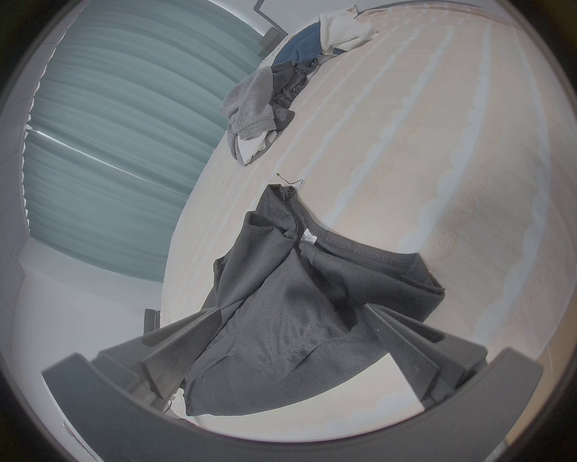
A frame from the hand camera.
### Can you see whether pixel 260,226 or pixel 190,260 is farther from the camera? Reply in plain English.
Pixel 190,260 sits farther back.

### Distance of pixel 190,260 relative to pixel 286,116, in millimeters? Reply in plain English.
About 518 mm apart.

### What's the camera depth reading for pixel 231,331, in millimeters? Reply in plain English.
Looks like 174 mm.

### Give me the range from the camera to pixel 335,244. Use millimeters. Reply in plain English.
Roughly 135 mm.

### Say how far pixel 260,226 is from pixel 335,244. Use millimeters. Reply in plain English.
Just about 105 mm.

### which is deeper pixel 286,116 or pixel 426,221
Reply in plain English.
Pixel 286,116 is the farther one.

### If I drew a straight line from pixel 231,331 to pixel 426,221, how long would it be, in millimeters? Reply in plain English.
About 236 mm, straight-line.

